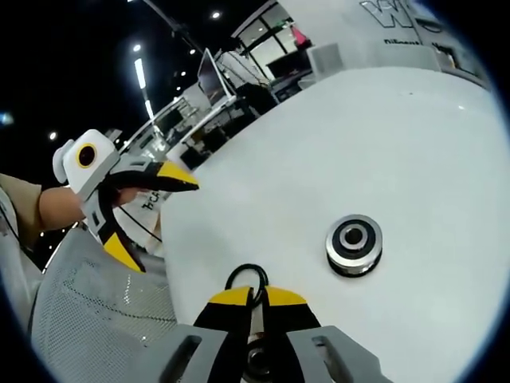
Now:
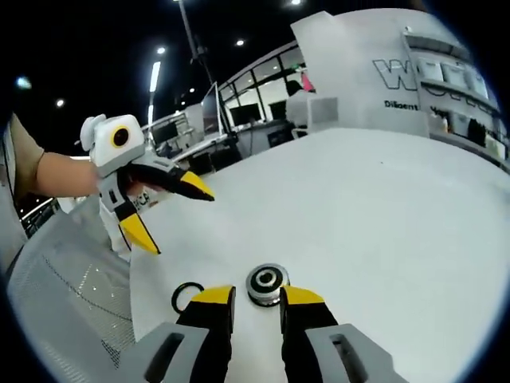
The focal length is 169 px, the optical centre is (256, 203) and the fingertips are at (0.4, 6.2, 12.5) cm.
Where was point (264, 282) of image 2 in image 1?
[352, 244]
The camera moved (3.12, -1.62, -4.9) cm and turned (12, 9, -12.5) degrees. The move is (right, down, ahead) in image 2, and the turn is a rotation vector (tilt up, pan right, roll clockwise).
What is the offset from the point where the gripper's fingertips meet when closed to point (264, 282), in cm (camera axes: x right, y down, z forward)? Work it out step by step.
Same point in image 1: (352, 244)
Lens distortion: too large to triangulate
Depth: about 14.5 cm
Right of the camera: about 0.8 cm
Down from the camera: about 7.4 cm
Offset = (right, down, depth) - fingertips = (0.8, 7.4, 14.5) - (0.4, 6.2, 12.5) = (0.4, 1.2, 2.0) cm
Would the fingertips close on that exact spot? no
